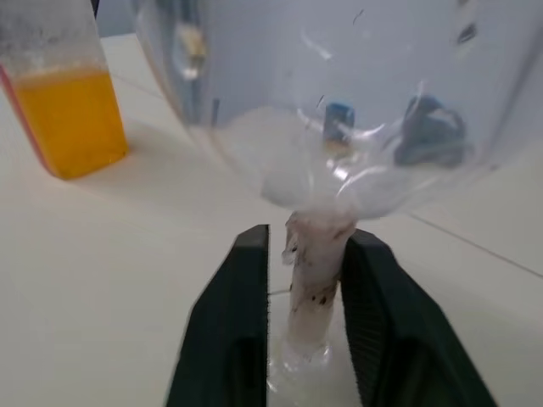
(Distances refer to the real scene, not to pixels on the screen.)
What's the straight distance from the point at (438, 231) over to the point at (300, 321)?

about 13.3 cm

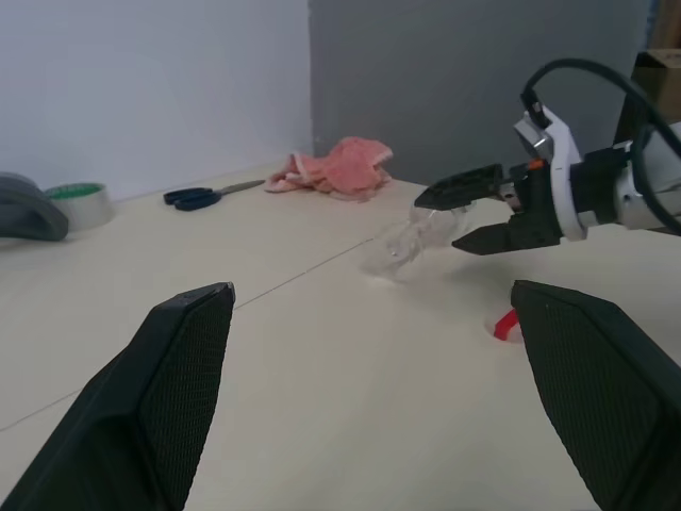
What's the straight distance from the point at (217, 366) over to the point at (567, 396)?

about 7.1 cm

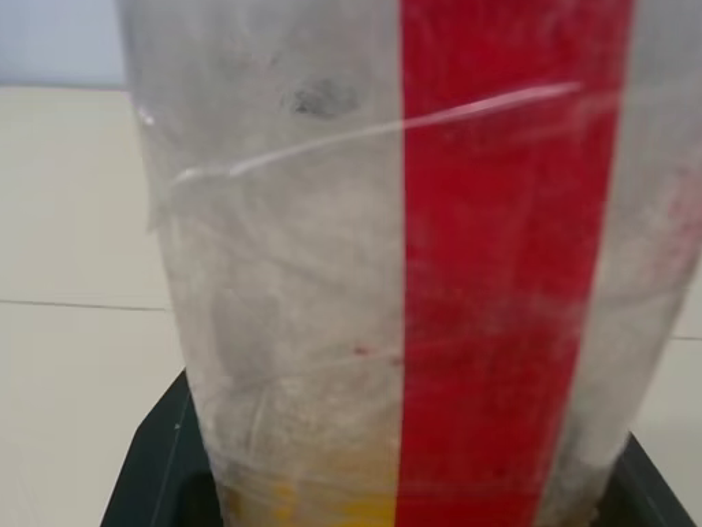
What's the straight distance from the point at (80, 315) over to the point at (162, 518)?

about 19.7 cm

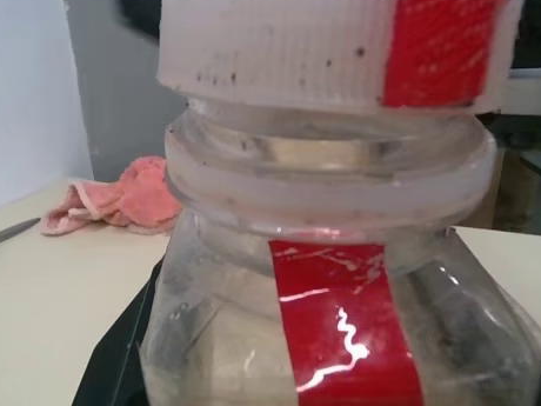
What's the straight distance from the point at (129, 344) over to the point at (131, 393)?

about 0.9 cm

